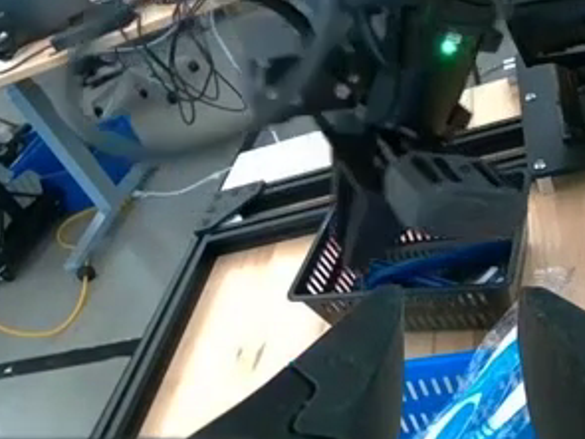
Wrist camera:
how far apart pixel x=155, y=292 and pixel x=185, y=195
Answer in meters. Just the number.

0.62

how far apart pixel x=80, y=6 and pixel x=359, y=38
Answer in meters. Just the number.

2.11

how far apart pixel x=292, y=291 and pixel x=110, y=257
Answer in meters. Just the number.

2.33

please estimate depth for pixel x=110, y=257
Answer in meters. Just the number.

2.66

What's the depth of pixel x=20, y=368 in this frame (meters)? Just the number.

2.31

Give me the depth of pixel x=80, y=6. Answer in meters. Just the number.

2.16

